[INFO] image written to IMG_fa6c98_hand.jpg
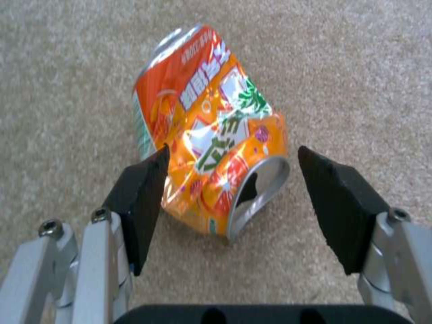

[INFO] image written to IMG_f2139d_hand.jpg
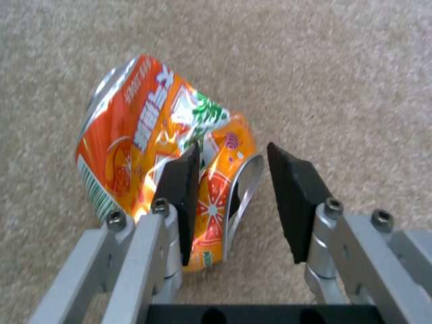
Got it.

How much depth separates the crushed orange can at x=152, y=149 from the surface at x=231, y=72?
6.0 cm
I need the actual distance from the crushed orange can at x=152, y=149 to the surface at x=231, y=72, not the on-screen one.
9.4 cm
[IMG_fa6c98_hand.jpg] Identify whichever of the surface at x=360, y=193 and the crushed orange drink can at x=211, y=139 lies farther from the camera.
the crushed orange drink can at x=211, y=139
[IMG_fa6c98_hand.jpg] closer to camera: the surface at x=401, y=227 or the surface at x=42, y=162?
the surface at x=401, y=227
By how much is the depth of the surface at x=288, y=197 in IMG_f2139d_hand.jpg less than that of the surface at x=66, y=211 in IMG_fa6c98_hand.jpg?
4.7 cm
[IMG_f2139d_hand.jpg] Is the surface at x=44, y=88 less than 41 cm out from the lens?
yes
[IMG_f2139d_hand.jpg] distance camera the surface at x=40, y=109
16.9 cm
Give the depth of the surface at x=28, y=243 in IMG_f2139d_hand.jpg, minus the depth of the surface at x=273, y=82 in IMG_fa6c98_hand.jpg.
-5.2 cm
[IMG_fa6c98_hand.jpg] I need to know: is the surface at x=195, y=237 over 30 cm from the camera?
no
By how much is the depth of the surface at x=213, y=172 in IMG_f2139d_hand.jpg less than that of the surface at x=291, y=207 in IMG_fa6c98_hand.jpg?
4.1 cm
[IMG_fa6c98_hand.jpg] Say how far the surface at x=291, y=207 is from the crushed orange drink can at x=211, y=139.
7.4 cm
